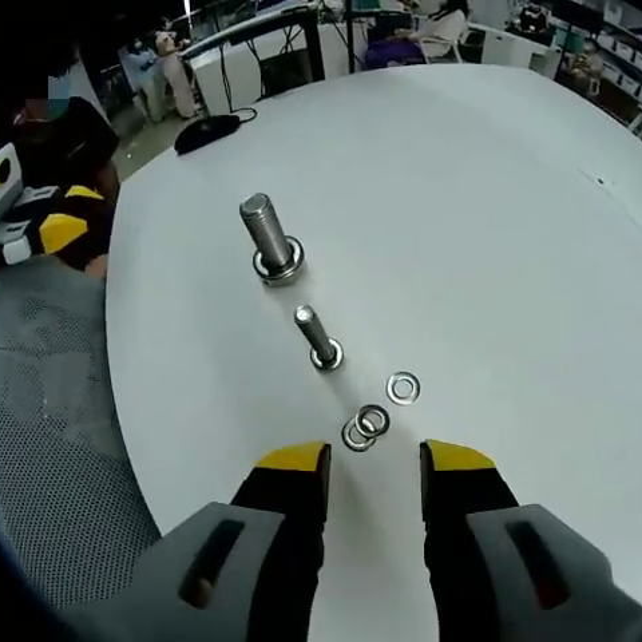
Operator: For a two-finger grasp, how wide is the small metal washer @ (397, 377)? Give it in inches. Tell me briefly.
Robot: It measures about 0.8 in.
